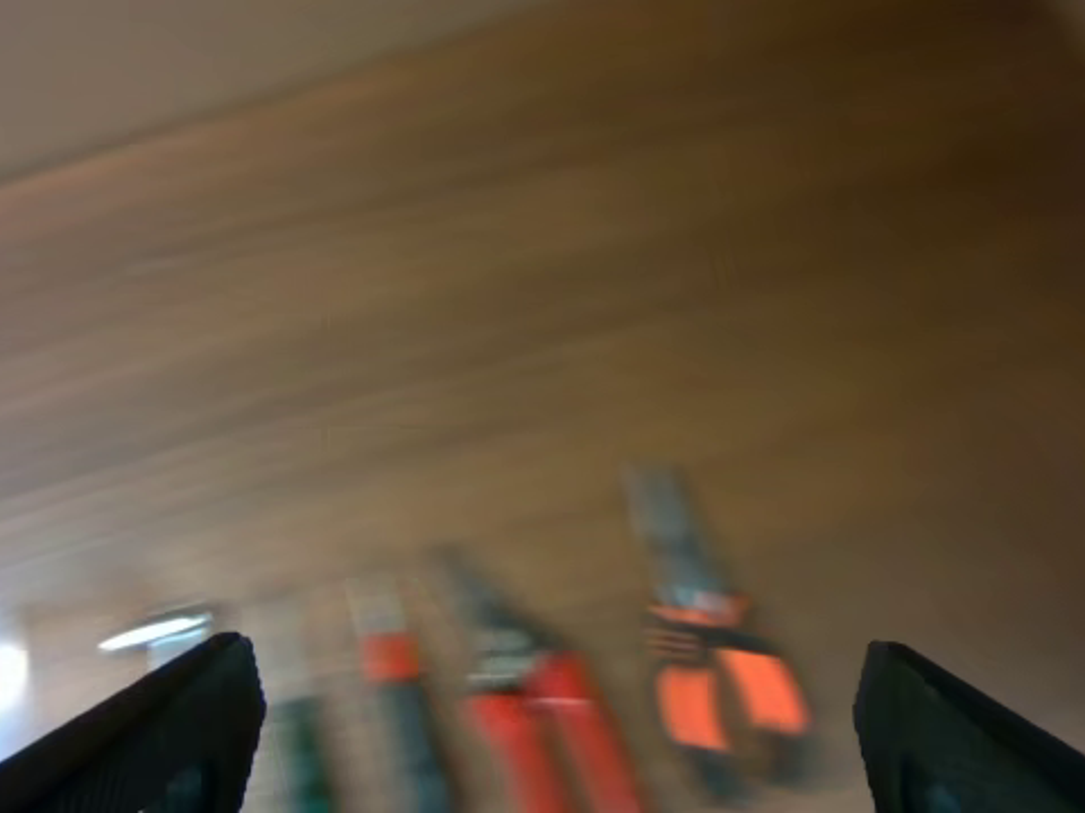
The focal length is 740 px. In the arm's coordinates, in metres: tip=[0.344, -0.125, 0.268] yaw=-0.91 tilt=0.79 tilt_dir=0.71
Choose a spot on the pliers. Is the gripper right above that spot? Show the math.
Pliers: at (530, 680)
Spot straight below the gripper: (586, 677)
Error right in the picture ~ -0.028 m
Error up in the picture ~ -0.001 m
Picture right, in the arm's axes = (cos(yaw), sin(yaw)) = (cos(-0.91), sin(-0.91)) = (0.614, -0.790)
Picture up, in the arm's axes = (-sin(yaw), cos(yaw)) = (0.790, 0.614)
Move = error right * picture right + error up * picture up = -0.028 * (0.614, -0.790) + (-0.001) * (0.790, 0.614) = (-0.018, 0.022) m
Goal = tip + move = (0.344, -0.125) + (-0.018, 0.022) = (0.326, -0.103) m
Length of the move = sqrt((-0.018)**2 + 0.022**2) = 0.028 m
Lined up (within 0.02 m)? 0.028 >= 0.02, so no
